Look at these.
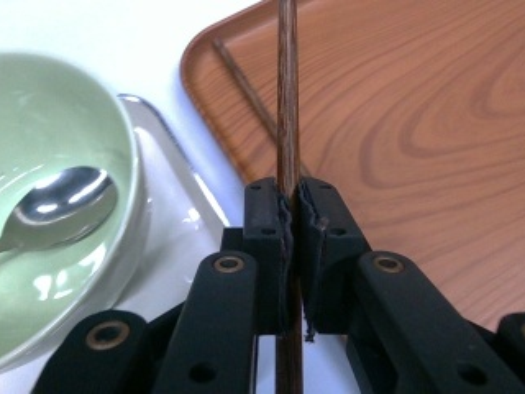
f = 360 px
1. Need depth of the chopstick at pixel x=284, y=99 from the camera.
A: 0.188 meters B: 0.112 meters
B
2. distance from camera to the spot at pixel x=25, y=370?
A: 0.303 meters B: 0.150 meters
B
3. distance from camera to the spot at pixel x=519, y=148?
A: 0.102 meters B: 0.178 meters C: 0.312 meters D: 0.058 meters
B
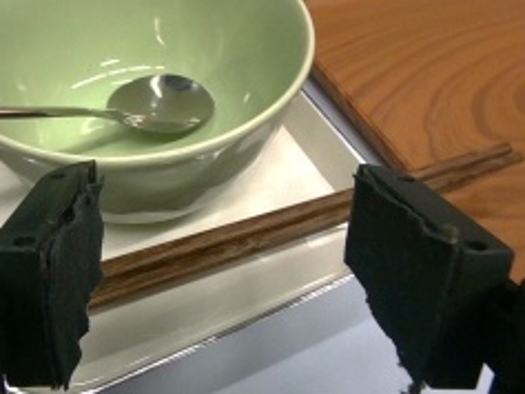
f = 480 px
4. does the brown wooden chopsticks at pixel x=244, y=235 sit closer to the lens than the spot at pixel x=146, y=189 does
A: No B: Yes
A
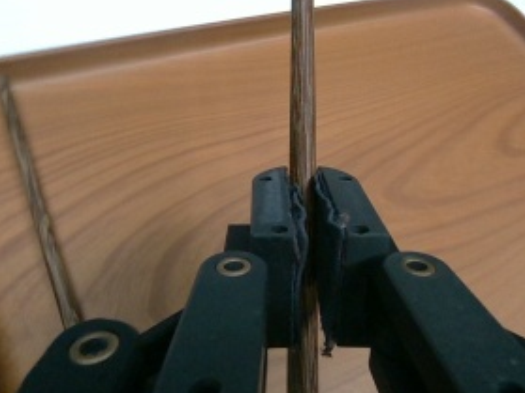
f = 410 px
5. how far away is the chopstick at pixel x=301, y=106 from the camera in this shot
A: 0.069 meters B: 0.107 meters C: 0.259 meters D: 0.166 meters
B
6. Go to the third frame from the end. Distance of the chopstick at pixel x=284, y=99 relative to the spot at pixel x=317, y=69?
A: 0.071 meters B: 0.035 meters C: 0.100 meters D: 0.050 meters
C
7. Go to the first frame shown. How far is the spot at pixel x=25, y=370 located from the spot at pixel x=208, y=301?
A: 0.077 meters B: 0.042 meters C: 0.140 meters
C
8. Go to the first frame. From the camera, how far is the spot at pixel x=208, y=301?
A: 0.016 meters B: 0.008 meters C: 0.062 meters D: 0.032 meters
C
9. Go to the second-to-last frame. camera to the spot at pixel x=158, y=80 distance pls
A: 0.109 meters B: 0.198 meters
B
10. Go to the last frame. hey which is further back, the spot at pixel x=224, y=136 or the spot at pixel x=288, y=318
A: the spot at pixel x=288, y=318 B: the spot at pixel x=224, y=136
B
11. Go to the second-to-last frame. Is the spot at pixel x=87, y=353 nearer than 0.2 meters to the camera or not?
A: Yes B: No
A
